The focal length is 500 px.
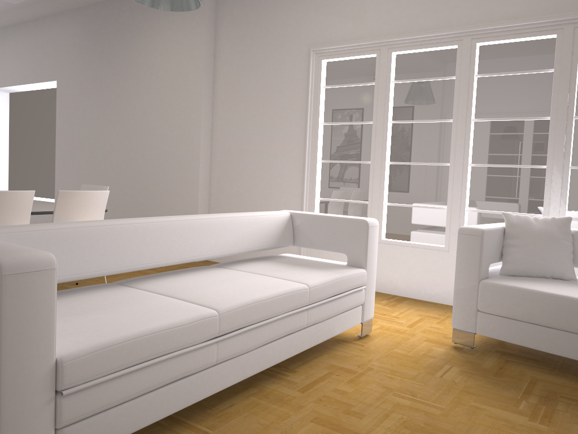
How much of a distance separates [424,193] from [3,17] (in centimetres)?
752

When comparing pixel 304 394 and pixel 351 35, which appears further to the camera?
pixel 351 35

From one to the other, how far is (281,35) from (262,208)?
1.97m

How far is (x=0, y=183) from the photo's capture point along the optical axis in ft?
31.4

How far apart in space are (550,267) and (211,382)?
246cm

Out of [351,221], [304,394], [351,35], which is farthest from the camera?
[351,35]

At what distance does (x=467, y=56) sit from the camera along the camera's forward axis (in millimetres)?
4482

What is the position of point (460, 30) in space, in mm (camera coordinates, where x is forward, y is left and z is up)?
(4470, -1535, 1568)

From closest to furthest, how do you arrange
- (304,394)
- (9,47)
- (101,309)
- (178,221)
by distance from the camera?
1. (101,309)
2. (304,394)
3. (178,221)
4. (9,47)

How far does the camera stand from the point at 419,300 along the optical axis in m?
4.77

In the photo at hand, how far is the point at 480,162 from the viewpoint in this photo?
449cm

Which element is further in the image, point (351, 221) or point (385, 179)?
point (385, 179)

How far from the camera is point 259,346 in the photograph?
253cm

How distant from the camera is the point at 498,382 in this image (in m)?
2.88

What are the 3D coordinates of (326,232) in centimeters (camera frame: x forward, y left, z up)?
(365, -27, -19)

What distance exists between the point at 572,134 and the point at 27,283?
13.3ft

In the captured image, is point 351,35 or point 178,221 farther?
point 351,35

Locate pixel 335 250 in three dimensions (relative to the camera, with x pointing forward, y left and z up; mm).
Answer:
(3612, -332, -318)

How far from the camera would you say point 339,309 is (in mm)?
3181

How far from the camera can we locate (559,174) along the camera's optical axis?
13.4ft

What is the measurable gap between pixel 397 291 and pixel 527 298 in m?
1.89

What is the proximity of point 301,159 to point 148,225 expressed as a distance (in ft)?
9.92

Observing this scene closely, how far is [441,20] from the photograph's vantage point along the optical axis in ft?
15.1
